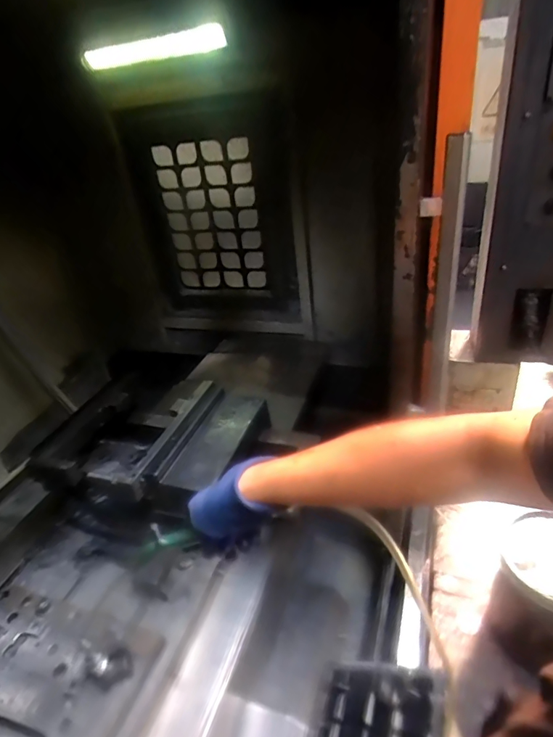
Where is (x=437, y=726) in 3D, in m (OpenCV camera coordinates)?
(0.253, 0.561, 0.700)

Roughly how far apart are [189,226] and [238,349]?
0.532m

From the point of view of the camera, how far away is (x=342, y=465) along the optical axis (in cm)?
39.4

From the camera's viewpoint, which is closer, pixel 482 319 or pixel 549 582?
pixel 482 319

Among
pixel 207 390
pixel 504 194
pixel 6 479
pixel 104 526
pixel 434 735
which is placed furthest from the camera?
pixel 6 479

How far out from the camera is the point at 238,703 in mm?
827

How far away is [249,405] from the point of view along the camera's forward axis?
40.04 inches

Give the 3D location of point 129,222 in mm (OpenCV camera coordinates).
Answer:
(-605, -602, 1838)

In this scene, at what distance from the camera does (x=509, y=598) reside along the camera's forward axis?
1.124 m

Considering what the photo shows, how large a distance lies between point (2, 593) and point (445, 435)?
0.882 metres

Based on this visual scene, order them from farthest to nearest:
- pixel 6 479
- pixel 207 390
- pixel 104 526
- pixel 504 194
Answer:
1. pixel 6 479
2. pixel 207 390
3. pixel 104 526
4. pixel 504 194

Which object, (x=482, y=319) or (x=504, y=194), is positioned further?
(x=482, y=319)

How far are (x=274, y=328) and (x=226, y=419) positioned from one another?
0.987m

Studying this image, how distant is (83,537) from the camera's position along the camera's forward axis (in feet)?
3.059

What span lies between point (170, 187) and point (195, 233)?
0.641 ft

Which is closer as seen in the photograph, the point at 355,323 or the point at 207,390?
the point at 207,390

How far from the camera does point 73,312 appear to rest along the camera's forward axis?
214.2 centimetres

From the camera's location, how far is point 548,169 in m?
0.736

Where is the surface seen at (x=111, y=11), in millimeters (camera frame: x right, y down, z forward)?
(-519, -1122, 1405)

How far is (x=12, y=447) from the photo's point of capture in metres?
1.707

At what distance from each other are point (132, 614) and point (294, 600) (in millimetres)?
442

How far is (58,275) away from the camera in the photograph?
2.022m

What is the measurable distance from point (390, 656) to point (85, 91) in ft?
6.687
